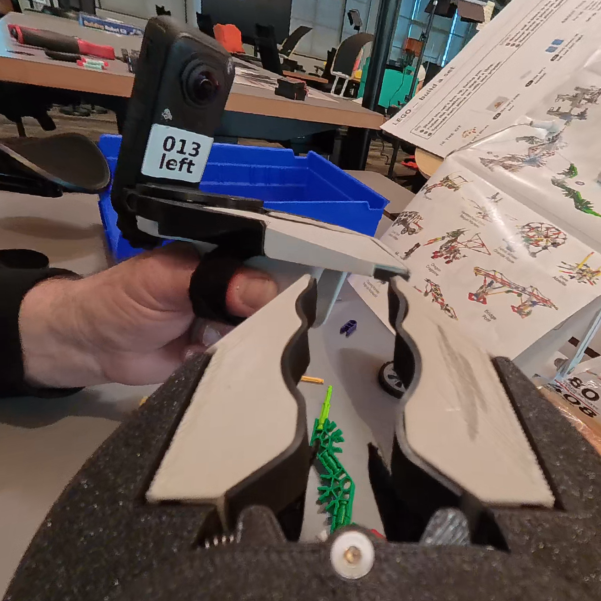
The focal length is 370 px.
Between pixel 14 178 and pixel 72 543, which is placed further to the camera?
pixel 14 178

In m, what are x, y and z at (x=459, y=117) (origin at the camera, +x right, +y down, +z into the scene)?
(0.169, -0.191, 0.375)

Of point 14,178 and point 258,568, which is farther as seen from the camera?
point 14,178

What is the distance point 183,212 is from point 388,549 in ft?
0.531

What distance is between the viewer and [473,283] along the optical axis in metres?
0.239

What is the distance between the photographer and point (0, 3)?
3.844 m

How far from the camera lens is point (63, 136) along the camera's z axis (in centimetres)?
47.4

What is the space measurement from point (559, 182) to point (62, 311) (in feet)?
1.150

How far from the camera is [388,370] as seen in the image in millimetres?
335

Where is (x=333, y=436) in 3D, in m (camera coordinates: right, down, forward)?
(0.026, 0.099, 0.260)

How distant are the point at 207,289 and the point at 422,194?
0.741 ft

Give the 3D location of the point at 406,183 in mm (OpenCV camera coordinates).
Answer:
(949, -1007, 3143)

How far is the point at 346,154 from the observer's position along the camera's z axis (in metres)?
1.254

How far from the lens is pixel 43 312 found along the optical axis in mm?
240

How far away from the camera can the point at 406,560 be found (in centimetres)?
4.7

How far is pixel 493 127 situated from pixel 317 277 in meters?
0.289

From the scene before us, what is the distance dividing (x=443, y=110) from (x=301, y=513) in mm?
409

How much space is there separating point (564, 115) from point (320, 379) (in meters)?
0.319

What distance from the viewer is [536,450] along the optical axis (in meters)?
0.063

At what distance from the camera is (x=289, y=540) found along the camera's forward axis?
213mm
